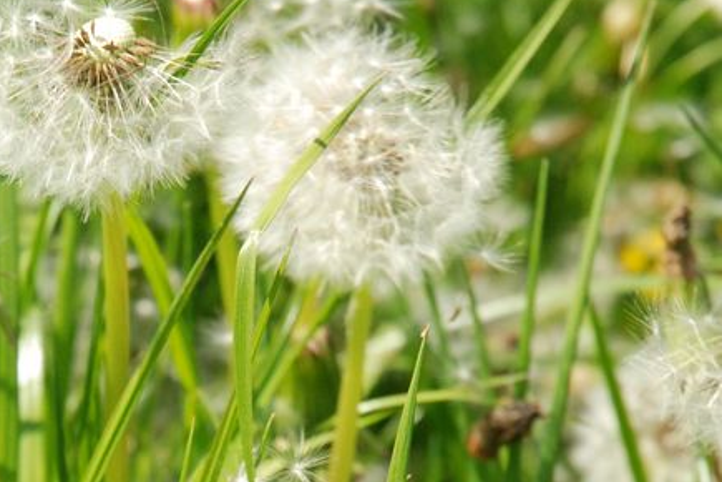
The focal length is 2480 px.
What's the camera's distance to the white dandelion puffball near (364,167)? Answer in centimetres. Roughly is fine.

41 cm.

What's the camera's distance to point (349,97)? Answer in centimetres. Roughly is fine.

43 cm.

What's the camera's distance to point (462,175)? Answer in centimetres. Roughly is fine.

42 cm.

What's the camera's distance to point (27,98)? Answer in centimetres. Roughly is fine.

38 cm.

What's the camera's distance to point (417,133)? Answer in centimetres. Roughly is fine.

42 cm.

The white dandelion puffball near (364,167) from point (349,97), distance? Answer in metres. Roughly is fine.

0.02 m.

